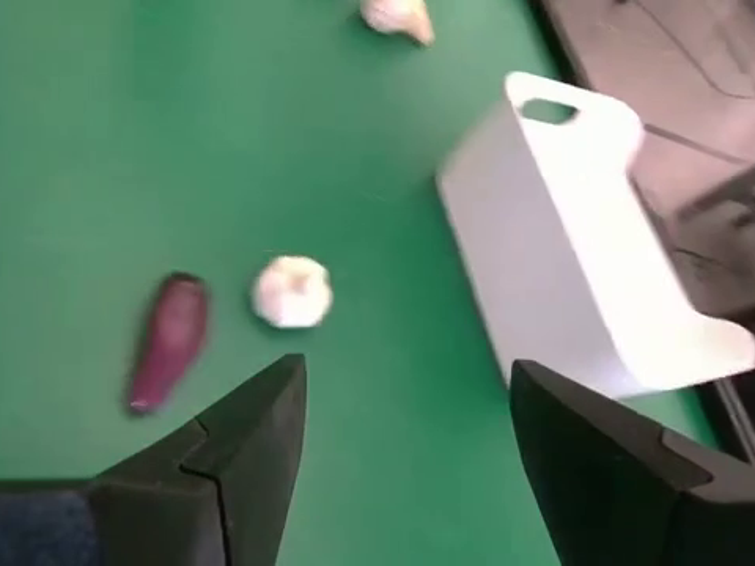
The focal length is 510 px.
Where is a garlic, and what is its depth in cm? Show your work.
Pixel: (291, 291)
Edges: (252, 292), (331, 292)
Size in the image = 331 - 252 = 79 px
True size: about 3.6 cm
Distance from the camera = focal length * true size / size in the image = 510 * 3.6 / 79 = 23.2 cm
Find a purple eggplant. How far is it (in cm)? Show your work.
Pixel: (176, 324)
Edges: (154, 409), (190, 276)
Size in the image = sqrt((190 - 154)^2 + (409 - 276)^2) = 138 px
True size: about 5.4 cm
Distance from the camera = focal length * true size / size in the image = 510 * 5.4 / 138 = 20.0 cm
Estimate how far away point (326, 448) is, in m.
0.23
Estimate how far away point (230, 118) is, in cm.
28.3
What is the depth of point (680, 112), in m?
2.96
